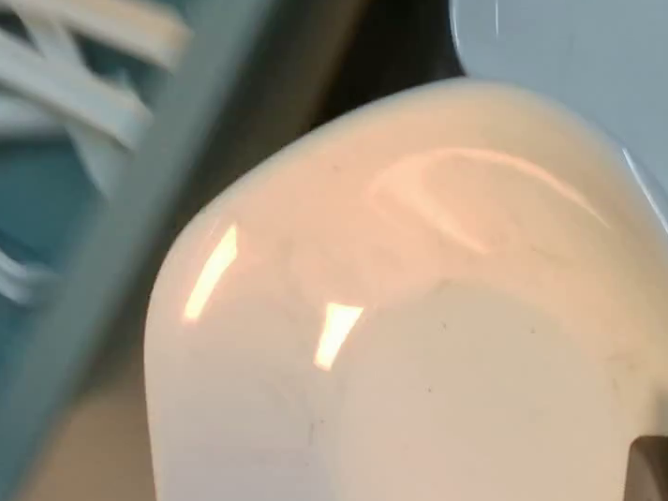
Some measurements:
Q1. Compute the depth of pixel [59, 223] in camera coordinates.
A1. about 0.290 meters

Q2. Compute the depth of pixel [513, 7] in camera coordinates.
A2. about 0.245 meters

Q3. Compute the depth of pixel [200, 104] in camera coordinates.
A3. about 0.183 meters

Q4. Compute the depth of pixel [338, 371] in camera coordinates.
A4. about 0.150 meters

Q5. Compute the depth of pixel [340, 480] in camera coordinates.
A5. about 0.149 meters

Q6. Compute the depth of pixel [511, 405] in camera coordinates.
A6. about 0.137 meters

